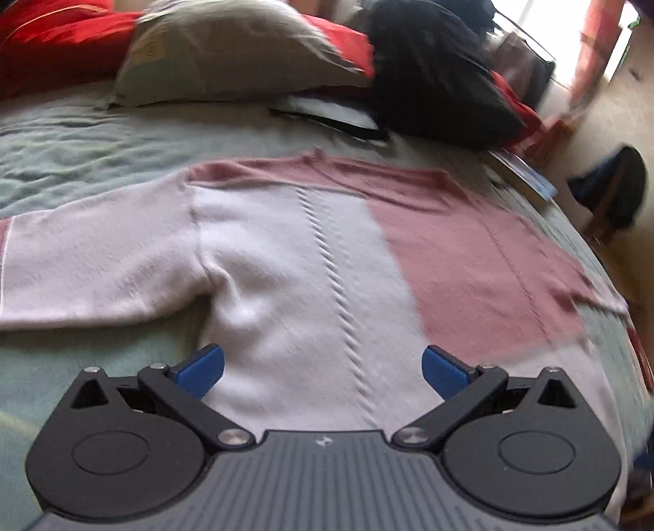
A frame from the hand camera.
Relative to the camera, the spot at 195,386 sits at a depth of 10.4 cm.
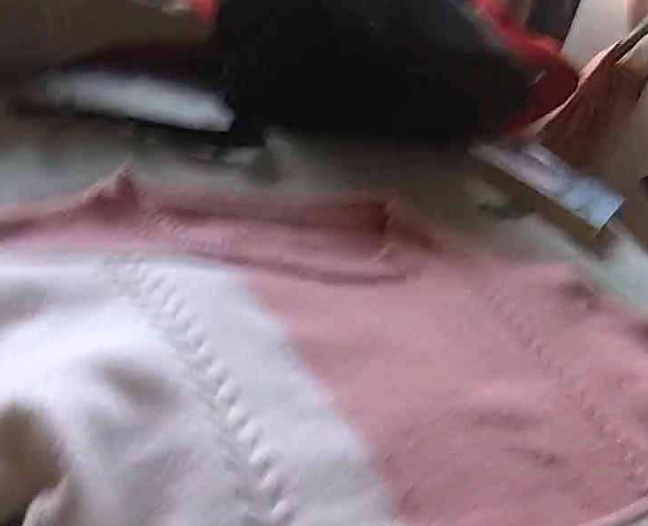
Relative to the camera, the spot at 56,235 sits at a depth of 31.3 cm.
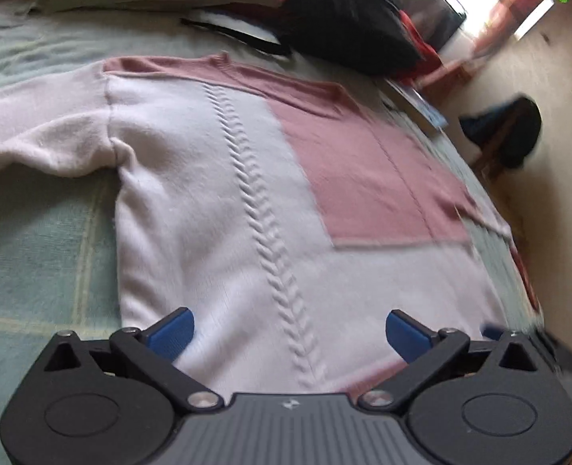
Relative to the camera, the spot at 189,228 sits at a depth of 17.3 cm.
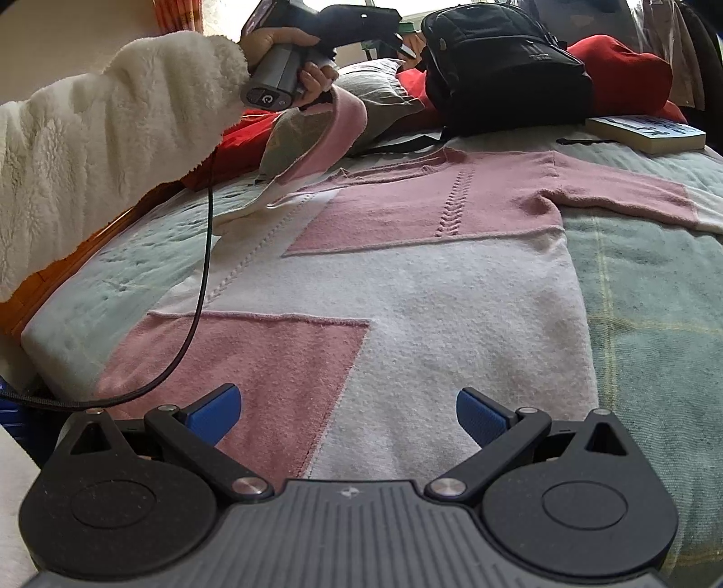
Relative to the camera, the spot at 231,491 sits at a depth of 5.6 cm.
